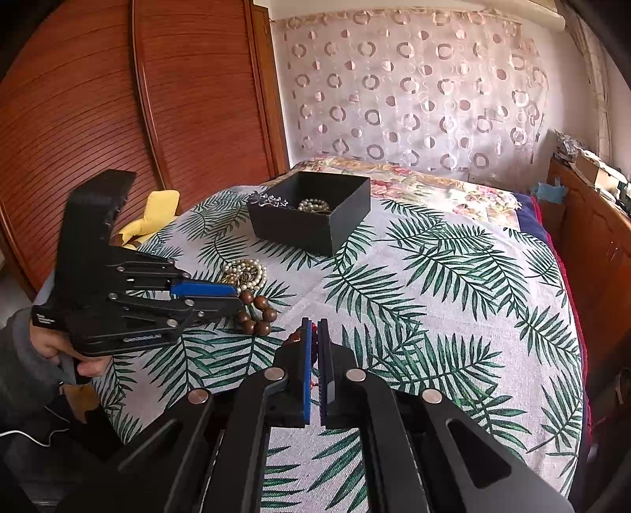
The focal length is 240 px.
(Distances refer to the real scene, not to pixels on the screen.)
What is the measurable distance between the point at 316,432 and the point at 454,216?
0.347 metres

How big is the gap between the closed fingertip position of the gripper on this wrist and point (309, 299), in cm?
11.0

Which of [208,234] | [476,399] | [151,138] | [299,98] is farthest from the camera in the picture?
[299,98]

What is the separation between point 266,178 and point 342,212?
125.8 cm

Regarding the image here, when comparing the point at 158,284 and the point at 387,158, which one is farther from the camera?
the point at 387,158

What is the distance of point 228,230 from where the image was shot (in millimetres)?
375

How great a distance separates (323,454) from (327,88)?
91.52 inches

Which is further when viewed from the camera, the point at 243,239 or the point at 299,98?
the point at 299,98

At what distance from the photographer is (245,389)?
0.069m

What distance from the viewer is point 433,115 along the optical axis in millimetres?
1486

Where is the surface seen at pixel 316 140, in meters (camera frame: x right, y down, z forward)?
(0.023, -1.204, 2.104)

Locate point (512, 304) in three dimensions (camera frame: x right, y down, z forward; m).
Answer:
(0.208, 0.040, 0.189)

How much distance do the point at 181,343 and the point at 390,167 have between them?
55.64 inches

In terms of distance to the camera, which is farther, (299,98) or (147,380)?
(299,98)

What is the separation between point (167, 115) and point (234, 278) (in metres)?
0.921

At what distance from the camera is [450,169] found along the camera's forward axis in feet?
5.553

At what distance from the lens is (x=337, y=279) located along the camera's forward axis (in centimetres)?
25.6

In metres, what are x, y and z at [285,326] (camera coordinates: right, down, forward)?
(-0.026, 0.055, 0.217)

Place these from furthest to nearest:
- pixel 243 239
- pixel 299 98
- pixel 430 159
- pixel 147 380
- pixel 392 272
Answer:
1. pixel 299 98
2. pixel 430 159
3. pixel 243 239
4. pixel 392 272
5. pixel 147 380

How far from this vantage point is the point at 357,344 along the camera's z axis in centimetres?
19.3

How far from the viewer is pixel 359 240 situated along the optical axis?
0.306 m

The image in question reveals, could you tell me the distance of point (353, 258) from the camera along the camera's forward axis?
28.0 centimetres

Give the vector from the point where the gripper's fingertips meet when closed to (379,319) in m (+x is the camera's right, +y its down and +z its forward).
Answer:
(0.057, 0.011, 0.081)

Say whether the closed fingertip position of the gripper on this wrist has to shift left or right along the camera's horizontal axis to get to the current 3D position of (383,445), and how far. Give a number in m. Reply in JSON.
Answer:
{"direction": "right", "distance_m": 0.016}

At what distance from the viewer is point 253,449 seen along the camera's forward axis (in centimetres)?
4.6

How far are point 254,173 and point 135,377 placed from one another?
1299 mm

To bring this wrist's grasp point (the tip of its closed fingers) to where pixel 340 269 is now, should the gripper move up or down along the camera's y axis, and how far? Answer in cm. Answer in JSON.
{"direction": "up", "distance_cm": 3.3}
